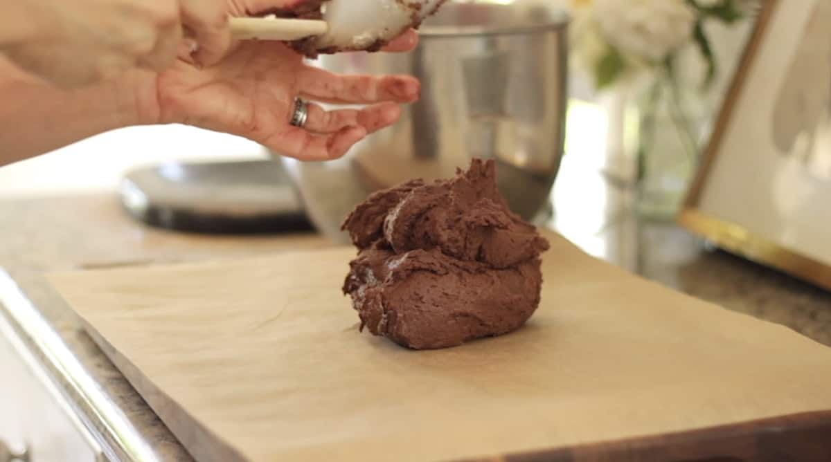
Question: Along the optical axis, what's the offset from the spatula handle at (x=275, y=28) to the glass vase at (x=667, y=146)? (Unit: m) Round it.
Answer: 0.54 meters

Question: So how far away from us is the spot at (x=422, y=356) in this picture? (Unit: m) Round it.
Answer: 1.11 meters

Question: Between the spot at (x=807, y=158) and the spatula handle at (x=275, y=28), how far is it? (Unit: m) Round it.
Answer: 0.46 meters

